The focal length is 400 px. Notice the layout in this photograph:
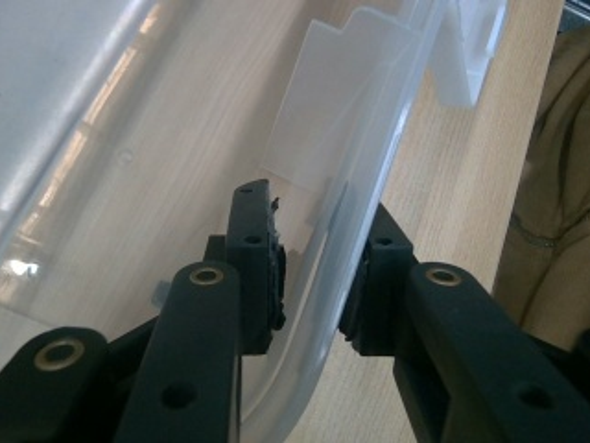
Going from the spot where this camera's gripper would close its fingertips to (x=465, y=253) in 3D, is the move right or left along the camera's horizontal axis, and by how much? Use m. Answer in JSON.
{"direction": "right", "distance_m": 0.074}

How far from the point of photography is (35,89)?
6.34 inches

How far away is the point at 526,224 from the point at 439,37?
0.488 feet

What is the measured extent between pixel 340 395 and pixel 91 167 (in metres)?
0.138

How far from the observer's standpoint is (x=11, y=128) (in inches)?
6.15

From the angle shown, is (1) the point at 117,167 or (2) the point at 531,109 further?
(2) the point at 531,109

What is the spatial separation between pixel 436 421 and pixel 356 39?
69 mm

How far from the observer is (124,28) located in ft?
0.571

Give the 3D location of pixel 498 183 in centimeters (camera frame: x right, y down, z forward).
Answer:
(9.7, -1.8, 19.7)

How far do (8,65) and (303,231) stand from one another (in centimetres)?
14.3

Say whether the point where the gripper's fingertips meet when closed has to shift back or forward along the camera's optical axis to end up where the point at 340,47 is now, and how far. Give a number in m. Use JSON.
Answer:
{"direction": "back", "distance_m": 0.032}

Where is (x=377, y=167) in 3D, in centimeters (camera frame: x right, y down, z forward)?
(1.4, -1.0, 7.2)

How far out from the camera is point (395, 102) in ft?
0.241

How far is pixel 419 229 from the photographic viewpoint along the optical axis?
0.605ft

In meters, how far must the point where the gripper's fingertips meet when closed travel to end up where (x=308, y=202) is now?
0.063

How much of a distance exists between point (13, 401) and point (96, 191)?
128 mm

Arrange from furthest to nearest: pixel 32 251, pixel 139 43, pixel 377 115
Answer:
pixel 139 43 → pixel 32 251 → pixel 377 115

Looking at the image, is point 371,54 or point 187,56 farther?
point 187,56

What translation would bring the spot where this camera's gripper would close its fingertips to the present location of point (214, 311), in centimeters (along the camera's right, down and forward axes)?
(-1.5, 0.6, -5.2)

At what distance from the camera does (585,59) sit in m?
0.265

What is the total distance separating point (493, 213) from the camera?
194 mm

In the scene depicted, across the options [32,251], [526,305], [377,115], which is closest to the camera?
[377,115]

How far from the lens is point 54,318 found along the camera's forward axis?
14.7cm

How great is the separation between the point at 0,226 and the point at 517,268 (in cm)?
23.7

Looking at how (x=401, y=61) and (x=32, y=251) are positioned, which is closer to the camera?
(x=401, y=61)

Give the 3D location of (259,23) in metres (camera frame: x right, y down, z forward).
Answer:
(-0.017, -0.094, 0.188)

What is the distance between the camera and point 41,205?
15.3 cm
